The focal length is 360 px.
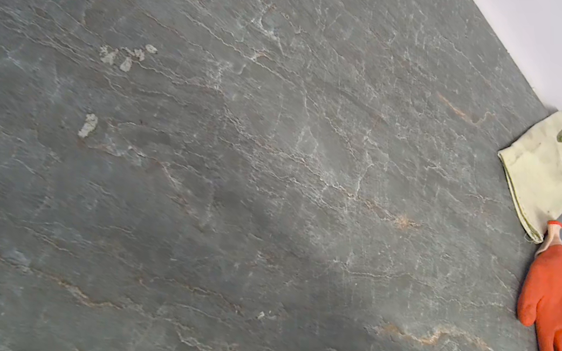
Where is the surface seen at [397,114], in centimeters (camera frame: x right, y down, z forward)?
(12.6, -5.9, 38.8)

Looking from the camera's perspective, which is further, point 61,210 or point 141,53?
point 141,53

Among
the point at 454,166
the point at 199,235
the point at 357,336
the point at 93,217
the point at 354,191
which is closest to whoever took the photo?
the point at 93,217

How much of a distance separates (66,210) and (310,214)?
0.557ft

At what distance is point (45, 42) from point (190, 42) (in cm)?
9.0

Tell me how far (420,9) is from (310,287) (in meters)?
0.354

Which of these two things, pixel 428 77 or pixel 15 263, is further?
pixel 428 77

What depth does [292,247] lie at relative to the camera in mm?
286

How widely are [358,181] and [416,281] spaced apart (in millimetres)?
111

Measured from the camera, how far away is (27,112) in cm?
23.0

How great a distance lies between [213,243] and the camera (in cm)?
25.8

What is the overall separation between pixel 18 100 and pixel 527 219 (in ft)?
1.772

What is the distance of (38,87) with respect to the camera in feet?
0.774

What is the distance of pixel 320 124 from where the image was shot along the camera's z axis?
0.334 metres

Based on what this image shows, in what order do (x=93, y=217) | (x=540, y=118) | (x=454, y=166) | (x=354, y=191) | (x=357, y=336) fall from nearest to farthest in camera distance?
(x=93, y=217), (x=357, y=336), (x=354, y=191), (x=454, y=166), (x=540, y=118)

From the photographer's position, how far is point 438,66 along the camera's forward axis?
448mm

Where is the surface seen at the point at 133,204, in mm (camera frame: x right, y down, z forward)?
(-92, 19, 241)

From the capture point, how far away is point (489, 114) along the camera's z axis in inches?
19.01

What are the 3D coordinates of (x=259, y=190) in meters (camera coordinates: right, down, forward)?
(-0.015, 0.013, 0.286)

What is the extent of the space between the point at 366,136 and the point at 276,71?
0.342ft

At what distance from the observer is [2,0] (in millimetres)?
241

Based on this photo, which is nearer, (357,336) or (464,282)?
(357,336)

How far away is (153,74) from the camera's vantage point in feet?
0.892
